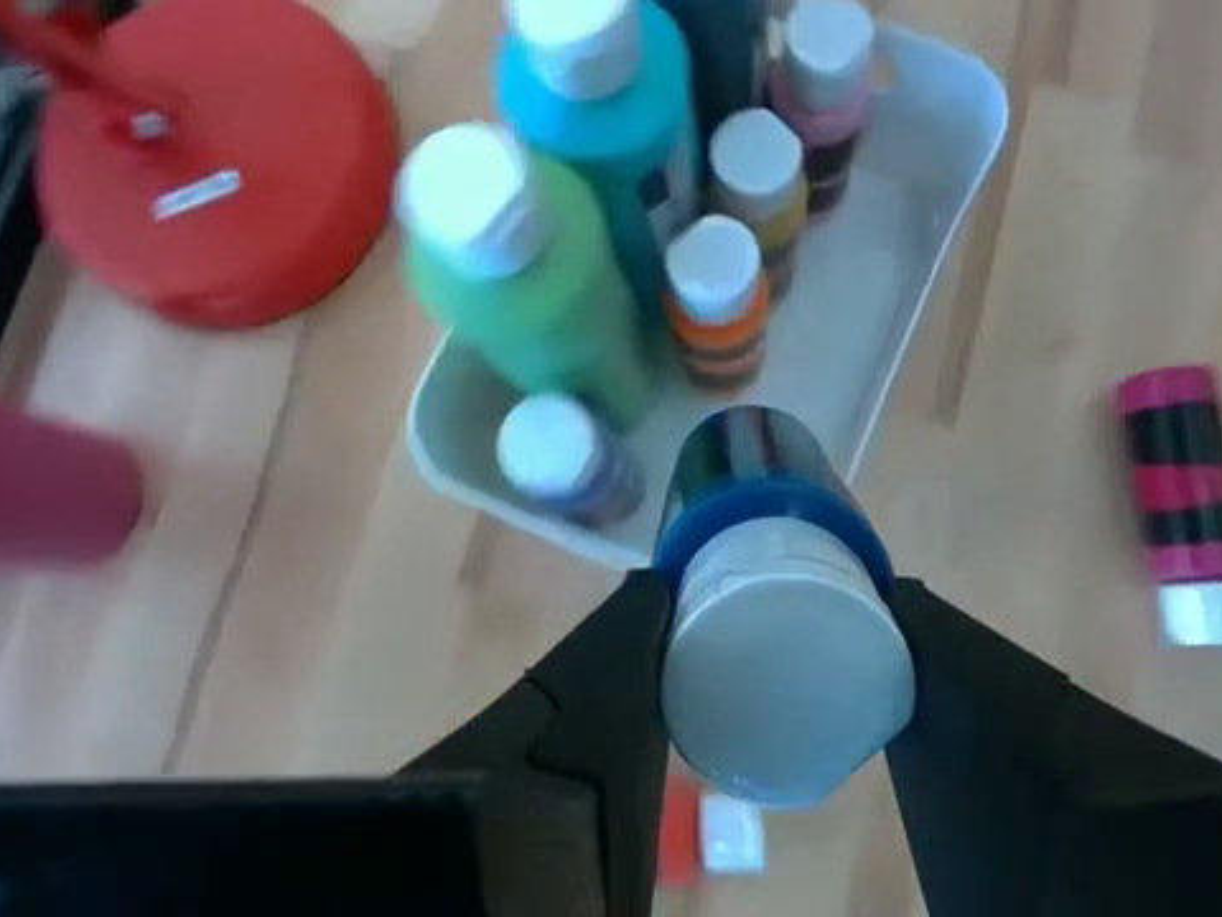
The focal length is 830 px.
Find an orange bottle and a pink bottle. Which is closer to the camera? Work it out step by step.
Orange bottle: pixel (719, 301), depth ≈ 23.8 cm
Pink bottle: pixel (6, 487), depth ≈ 27.8 cm
Depths: 23.8 < 27.8
Closer: orange bottle
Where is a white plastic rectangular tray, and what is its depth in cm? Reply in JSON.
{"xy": [877, 250], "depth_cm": 33.8}
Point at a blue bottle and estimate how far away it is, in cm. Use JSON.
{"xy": [594, 72], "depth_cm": 19.0}
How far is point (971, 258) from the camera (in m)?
0.339
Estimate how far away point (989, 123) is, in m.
0.273
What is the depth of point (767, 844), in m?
0.307
